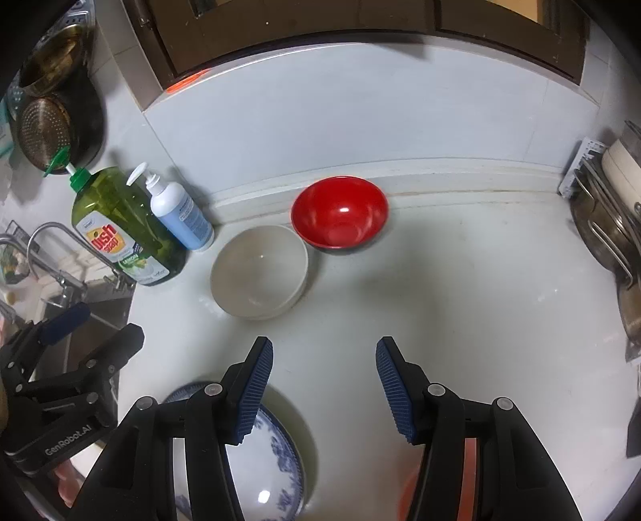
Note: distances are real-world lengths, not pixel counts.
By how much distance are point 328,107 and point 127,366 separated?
505 mm

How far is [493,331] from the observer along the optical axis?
0.823 ft

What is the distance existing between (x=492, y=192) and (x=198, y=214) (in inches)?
19.71

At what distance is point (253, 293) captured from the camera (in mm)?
328

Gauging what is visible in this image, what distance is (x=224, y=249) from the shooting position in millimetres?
309

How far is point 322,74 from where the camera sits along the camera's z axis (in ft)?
0.701

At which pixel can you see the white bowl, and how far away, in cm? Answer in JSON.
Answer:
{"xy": [259, 271], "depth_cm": 34.0}

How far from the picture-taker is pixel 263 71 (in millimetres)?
202

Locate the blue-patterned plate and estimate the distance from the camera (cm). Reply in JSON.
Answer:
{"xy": [277, 461], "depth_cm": 20.4}

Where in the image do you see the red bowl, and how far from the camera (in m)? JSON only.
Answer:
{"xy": [339, 219], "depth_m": 0.345}

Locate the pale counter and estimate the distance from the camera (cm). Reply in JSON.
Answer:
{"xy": [461, 313], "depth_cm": 27.1}

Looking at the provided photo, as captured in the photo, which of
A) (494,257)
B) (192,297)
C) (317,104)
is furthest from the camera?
(192,297)

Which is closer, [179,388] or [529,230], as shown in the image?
[179,388]

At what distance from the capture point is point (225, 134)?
0.892 ft

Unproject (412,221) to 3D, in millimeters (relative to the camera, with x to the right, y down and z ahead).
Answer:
(131, -80, 346)

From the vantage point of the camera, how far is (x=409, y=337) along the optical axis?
0.885 ft

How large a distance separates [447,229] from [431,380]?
0.713ft

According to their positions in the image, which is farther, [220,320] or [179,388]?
[220,320]

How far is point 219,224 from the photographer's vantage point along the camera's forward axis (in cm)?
40.5

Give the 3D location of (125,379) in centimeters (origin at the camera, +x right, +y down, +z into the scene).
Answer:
(-34.1, 17.8, 29.1)

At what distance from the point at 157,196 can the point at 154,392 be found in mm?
288
